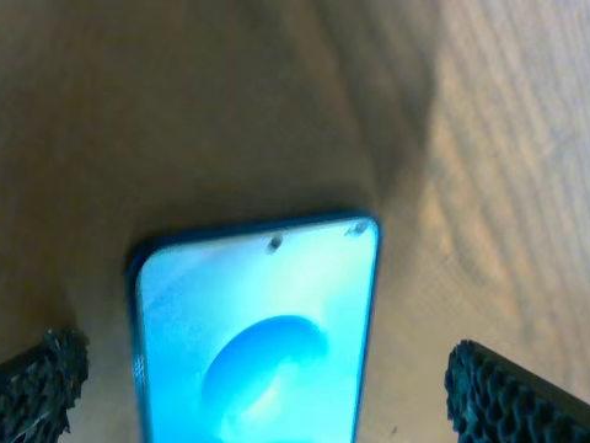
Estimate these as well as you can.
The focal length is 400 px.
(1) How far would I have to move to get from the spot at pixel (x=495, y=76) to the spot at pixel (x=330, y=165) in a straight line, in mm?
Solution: Approximately 77 mm.
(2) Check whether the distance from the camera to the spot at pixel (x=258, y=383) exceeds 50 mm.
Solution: Yes.
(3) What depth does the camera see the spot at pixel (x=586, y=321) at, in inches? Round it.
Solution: Approximately 10 in.
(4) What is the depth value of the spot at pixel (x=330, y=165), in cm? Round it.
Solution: Approximately 12 cm.
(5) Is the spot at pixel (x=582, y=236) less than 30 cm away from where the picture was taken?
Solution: Yes.
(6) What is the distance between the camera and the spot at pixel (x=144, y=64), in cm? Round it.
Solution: Approximately 8 cm.
